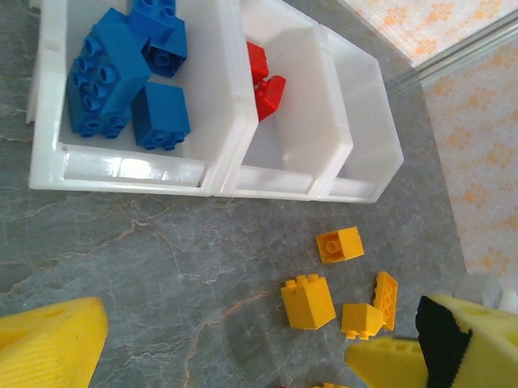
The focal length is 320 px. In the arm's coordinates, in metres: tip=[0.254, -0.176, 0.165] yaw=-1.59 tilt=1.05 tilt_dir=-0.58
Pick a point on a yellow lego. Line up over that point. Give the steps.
Yellow lego: at (306, 297)
Spot straight below the gripper: (100, 317)
Error right in the image ≈ 0.161 m
Error up in the image ≈ 0.016 m
Image right, in the arm's axes = (cos(yaw), sin(yaw)) = (cos(-1.59), sin(-1.59)) = (-0.019, -1.000)
Image up, in the arm's axes = (-sin(yaw), cos(yaw)) = (1.000, -0.019)
Move = error right × image right + error up × image up = 0.161 × (-0.019, -1.000) + 0.016 × (1.000, -0.019) = (0.013, -0.161) m
Target = tip + move = (0.254, -0.176) + (0.013, -0.161) = (0.267, -0.337) m
Distance to move = √(0.013² + (-0.161)²) = 0.162 m
Already lined up (within 0.02 m)? 0.162 ≥ 0.02, so no
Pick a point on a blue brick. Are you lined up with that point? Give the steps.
Blue brick: at (160, 119)
Spot straight below the gripper: (100, 317)
Error right in the image ≈ 0.010 m
Error up in the image ≈ 0.134 m
Image right, in the arm's axes = (cos(yaw), sin(yaw)) = (cos(-1.59), sin(-1.59)) = (-0.019, -1.000)
Image up, in the arm's axes = (-sin(yaw), cos(yaw)) = (1.000, -0.019)
Move = error right × image right + error up × image up = 0.010 × (-0.019, -1.000) + 0.134 × (1.000, -0.019) = (0.134, -0.013) m
Target = tip + move = (0.254, -0.176) + (0.134, -0.013) = (0.388, -0.189) m
Distance to move = √(0.134² + (-0.013)²) = 0.135 m
Lined up (within 0.02 m)? 0.135 ≥ 0.02, so no
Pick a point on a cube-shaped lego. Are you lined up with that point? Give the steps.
Cube-shaped lego: at (362, 319)
Spot straight below the gripper: (100, 317)
Error right in the image ≈ 0.252 m
Error up in the image ≈ -0.003 m
Image right, in the arm's axes = (cos(yaw), sin(yaw)) = (cos(-1.59), sin(-1.59)) = (-0.019, -1.000)
Image up, in the arm's axes = (-sin(yaw), cos(yaw)) = (1.000, -0.019)
Move = error right × image right + error up × image up = 0.252 × (-0.019, -1.000) + (-0.003) × (1.000, -0.019) = (-0.008, -0.252) m
Target = tip + move = (0.254, -0.176) + (-0.008, -0.252) = (0.246, -0.428) m
Distance to move = √((-0.008)² + (-0.252)²) = 0.252 m
Lined up (within 0.02 m)? 0.252 ≥ 0.02, so no
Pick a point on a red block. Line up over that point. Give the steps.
Red block: at (269, 92)
Spot straight below the gripper: (100, 317)
Error right in the image ≈ 0.115 m
Error up in the image ≈ 0.210 m
Image right, in the arm's axes = (cos(yaw), sin(yaw)) = (cos(-1.59), sin(-1.59)) = (-0.019, -1.000)
Image up, in the arm's axes = (-sin(yaw), cos(yaw)) = (1.000, -0.019)
Move = error right × image right + error up × image up = 0.115 × (-0.019, -1.000) + 0.210 × (1.000, -0.019) = (0.208, -0.119) m
Target = tip + move = (0.254, -0.176) + (0.208, -0.119) = (0.462, -0.295) m
Distance to move = √(0.208² + (-0.119)²) = 0.240 m
Already lined up (within 0.02 m)? 0.240 ≥ 0.02, so no
